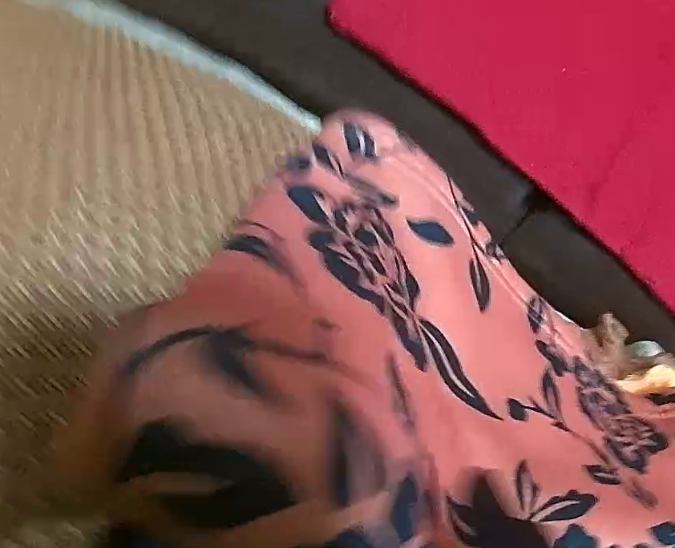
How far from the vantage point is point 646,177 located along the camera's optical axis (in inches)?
13.27

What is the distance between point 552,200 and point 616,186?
0.057 metres

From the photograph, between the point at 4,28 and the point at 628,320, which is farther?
the point at 628,320

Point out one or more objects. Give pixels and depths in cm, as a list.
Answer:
- red folded cloth (628, 100): 32.7 cm

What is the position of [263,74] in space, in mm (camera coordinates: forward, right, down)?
(325, -50, -141)

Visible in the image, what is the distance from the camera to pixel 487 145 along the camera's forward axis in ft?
1.112

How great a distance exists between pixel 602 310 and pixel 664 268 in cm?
6.9

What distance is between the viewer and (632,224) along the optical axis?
34.5 cm

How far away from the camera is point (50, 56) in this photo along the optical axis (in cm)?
20.0

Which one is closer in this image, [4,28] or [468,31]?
[4,28]

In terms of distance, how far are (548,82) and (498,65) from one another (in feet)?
0.135

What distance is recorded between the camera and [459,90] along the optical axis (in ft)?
1.071

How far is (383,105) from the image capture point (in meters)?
0.332

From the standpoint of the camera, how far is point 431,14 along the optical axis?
31.5cm

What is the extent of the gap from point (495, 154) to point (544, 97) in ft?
0.199

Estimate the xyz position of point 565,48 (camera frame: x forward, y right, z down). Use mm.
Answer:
(320, 171, -178)

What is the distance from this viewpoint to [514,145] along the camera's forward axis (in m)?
0.335
